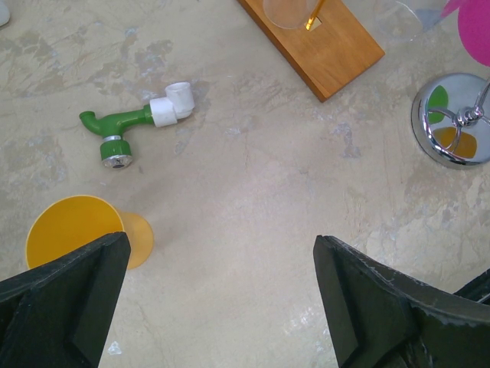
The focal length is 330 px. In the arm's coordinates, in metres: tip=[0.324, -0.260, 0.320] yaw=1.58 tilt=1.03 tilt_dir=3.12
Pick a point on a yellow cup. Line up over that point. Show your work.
Yellow cup: pixel (80, 218)
Where the gripper would land: (216, 247)
Offset right in the picture ≈ -0.131 m
Offset up in the picture ≈ 0.024 m
Picture right, in the arm's axes = (cos(yaw), sin(yaw)) = (cos(1.58), sin(1.58)) = (-0.009, 1.000)
Picture up, in the arm's axes = (-sin(yaw), cos(yaw)) = (-1.000, -0.009)
Move = offset right × picture right + offset up × picture up = -0.131 × (-0.009, 1.000) + 0.024 × (-1.000, -0.009) = (-0.023, -0.131) m
Goal = tip + move = (0.324, -0.260) + (-0.023, -0.131) = (0.301, -0.391) m
Distance to move = √((-0.023)² + (-0.131)²) = 0.133 m
Lined up to begin with (within 0.02 m)? 0.133 ≥ 0.02, so no
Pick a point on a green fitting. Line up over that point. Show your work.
Green fitting: pixel (109, 126)
Where the gripper would land: (216, 247)
Offset right in the picture ≈ -0.142 m
Offset up in the picture ≈ 0.152 m
Picture right, in the arm's axes = (cos(yaw), sin(yaw)) = (cos(1.58), sin(1.58)) = (-0.009, 1.000)
Picture up, in the arm's axes = (-sin(yaw), cos(yaw)) = (-1.000, -0.009)
Move = offset right × picture right + offset up × picture up = -0.142 × (-0.009, 1.000) + 0.152 × (-1.000, -0.009) = (-0.151, -0.143) m
Goal = tip + move = (0.324, -0.260) + (-0.151, -0.143) = (0.173, -0.403) m
Distance to move = √((-0.151)² + (-0.143)²) = 0.208 m
Lined up to begin with (within 0.02 m)? 0.208 ≥ 0.02, so no
